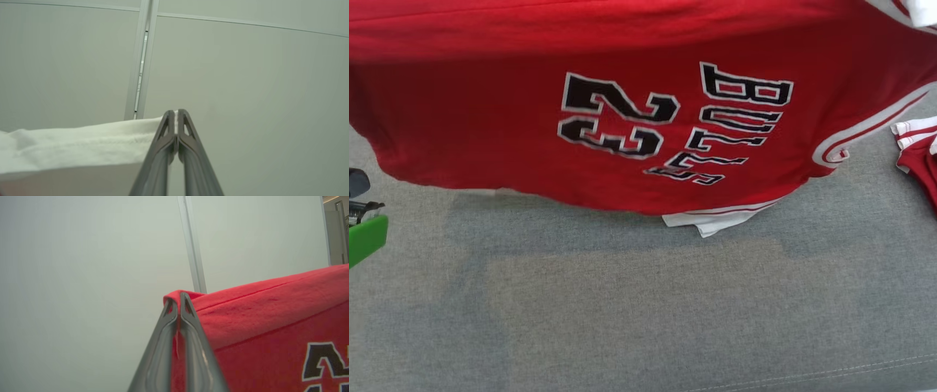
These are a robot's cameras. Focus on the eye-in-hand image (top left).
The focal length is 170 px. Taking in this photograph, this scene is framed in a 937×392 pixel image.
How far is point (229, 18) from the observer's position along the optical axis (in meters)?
0.706

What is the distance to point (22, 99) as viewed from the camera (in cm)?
67.6

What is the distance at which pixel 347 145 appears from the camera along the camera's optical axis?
67.1 cm

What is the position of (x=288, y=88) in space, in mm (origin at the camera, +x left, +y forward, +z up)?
(-473, 691, 40)

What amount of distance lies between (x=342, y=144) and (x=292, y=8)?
606 millimetres

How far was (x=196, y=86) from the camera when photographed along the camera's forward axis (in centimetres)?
70.5

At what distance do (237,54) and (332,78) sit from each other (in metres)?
0.404

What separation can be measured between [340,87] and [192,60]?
62.9 centimetres

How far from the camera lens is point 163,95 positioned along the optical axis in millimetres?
704

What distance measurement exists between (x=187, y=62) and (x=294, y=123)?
20.01 inches

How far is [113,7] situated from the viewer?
73.2 cm

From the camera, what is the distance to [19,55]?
705 millimetres

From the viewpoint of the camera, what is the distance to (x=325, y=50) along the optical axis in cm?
69.3

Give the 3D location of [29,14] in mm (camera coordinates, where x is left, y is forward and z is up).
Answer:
(667, 732, 389)

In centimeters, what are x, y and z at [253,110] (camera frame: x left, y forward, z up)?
(-32.6, 69.2, -5.1)

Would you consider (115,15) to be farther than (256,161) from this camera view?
Yes

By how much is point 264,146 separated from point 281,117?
143 mm

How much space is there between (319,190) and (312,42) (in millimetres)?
607

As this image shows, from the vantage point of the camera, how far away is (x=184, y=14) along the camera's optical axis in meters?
0.712
